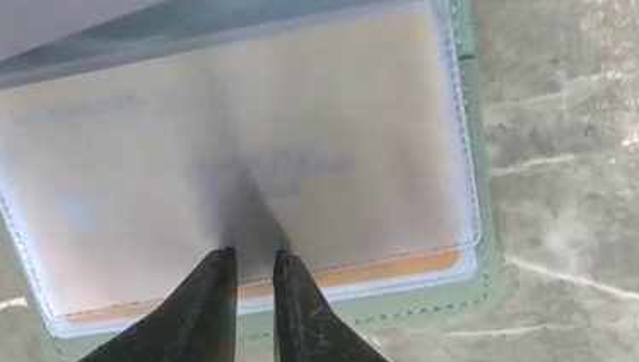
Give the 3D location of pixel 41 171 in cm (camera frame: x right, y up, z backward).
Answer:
(-5.7, 0.2, -14.8)

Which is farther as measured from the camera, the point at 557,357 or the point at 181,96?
the point at 557,357

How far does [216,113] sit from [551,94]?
0.218 feet

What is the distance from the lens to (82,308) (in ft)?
0.535

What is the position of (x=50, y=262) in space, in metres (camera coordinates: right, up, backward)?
(-0.059, -0.018, -0.158)

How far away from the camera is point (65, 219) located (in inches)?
5.99

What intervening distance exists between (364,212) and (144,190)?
0.147 feet

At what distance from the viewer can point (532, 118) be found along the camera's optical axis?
0.151m

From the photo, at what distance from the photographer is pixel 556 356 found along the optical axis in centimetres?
17.7

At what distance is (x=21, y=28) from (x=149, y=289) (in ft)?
0.205

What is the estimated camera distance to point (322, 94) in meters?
0.138

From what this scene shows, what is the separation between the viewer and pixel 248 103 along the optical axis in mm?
139

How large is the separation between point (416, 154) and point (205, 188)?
0.042 m

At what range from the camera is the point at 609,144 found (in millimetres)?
154

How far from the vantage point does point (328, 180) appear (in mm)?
146

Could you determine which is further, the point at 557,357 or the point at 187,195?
the point at 557,357

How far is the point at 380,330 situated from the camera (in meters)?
0.173

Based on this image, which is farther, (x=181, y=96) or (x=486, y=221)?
(x=486, y=221)

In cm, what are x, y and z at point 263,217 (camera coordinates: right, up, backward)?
(-1.1, -0.7, -15.0)

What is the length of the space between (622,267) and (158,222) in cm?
10.2
